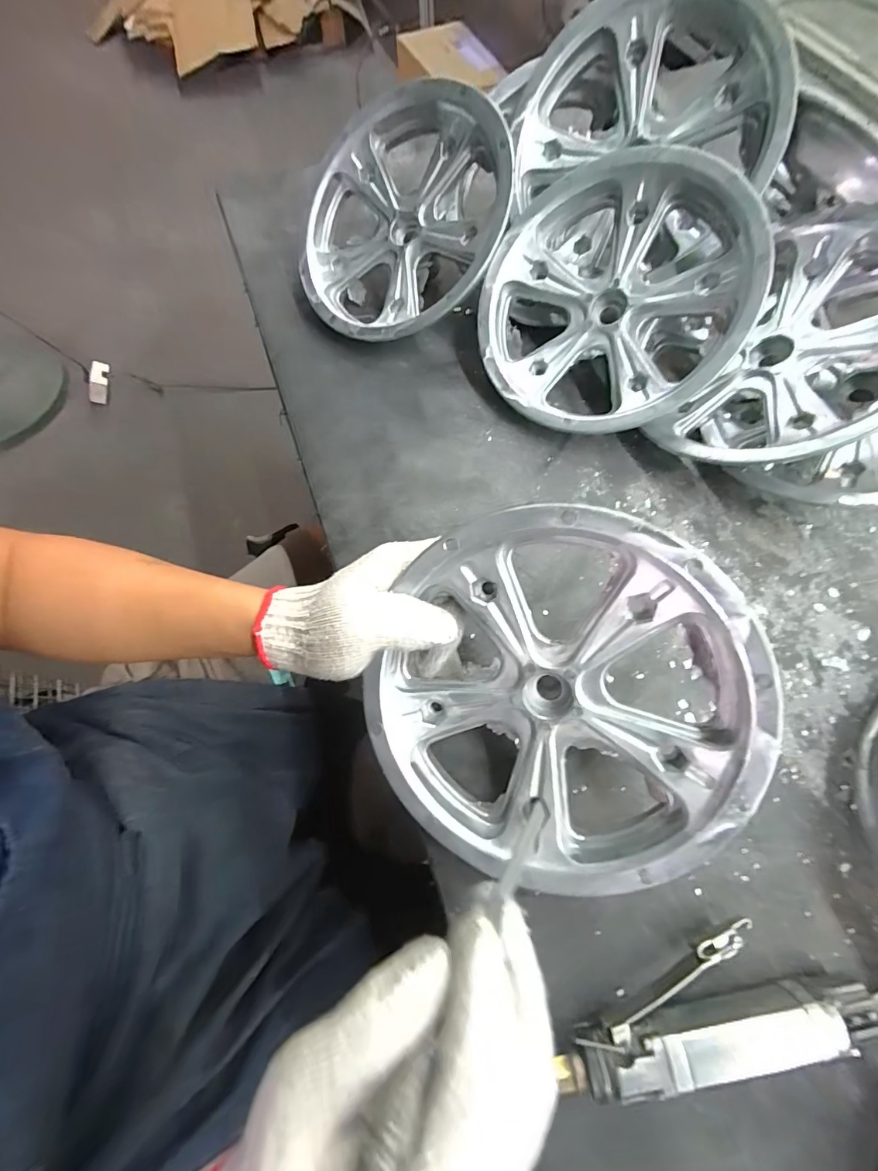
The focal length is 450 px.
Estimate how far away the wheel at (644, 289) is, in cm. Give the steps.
Edges: (481, 289), (769, 289)
Real size ≈ 23.6 cm
Size in pixels = 769 − 481 = 288 px
Depth = focal length × real size ÷ size in pixels = 450 × 23.6 ÷ 288 = 36.9 cm
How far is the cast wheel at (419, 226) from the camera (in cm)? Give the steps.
Edges: (406, 83), (406, 336)
Real size ≈ 22.9 cm
Size in pixels = 336 − 83 = 253 px
Depth = focal length × real size ÷ size in pixels = 450 × 22.9 ÷ 253 = 40.7 cm
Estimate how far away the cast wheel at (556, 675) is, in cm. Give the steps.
Edges: (363, 698), (783, 698)
Real size ≈ 24.3 cm
Size in pixels = 783 − 363 = 420 px
Depth = focal length × real size ÷ size in pixels = 450 × 24.3 ÷ 420 = 26.0 cm
